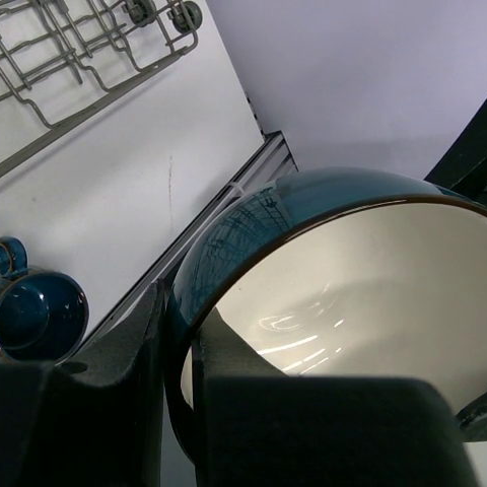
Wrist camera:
**Question:** Along the approach direction, how far must the gripper still advance to reach the mug at x=27, y=314 in cm?
**Answer:** The gripper's remaining advance to be level with the mug at x=27, y=314 is 9.0 centimeters.

**Question:** What's the sideways correction so the jaws line up with the mug at x=27, y=314 in cm?
**Answer:** In the left-right direction, the mug at x=27, y=314 is displaced from the claw by 14.4 centimeters left.

